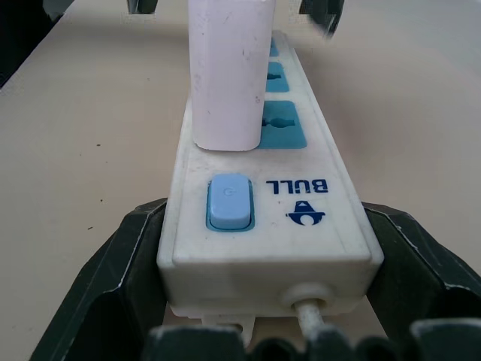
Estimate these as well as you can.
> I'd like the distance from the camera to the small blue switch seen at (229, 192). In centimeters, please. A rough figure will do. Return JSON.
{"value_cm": 8}
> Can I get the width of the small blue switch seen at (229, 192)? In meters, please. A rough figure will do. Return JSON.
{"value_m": 0.01}
